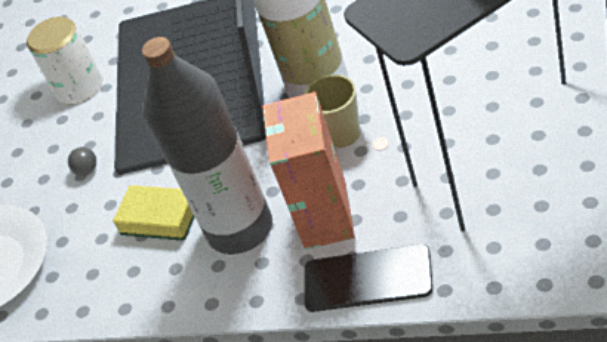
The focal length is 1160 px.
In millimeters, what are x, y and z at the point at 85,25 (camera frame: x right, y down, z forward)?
(-337, -224, 1789)

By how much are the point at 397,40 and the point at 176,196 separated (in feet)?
1.422

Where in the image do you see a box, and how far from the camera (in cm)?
(308,171), 129.3 cm

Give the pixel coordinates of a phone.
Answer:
(367,279)

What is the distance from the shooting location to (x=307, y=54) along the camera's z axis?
4.865 ft

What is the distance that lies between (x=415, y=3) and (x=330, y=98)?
330mm

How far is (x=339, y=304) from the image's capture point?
132.3cm

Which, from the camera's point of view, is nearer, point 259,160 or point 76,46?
point 259,160

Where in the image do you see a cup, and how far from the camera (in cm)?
[335, 98], 149.3 cm

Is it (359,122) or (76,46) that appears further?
(76,46)

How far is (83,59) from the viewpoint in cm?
163.4

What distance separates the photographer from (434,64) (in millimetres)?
1548

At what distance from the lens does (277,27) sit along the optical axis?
4.764ft

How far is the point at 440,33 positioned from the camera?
1.143 metres

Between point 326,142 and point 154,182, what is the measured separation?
0.318m

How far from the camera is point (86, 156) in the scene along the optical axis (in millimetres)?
1547

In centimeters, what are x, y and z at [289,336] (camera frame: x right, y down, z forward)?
(-1.6, 19.2, 133.8)

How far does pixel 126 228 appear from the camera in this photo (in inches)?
57.79

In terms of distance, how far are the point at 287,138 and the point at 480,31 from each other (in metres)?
0.404
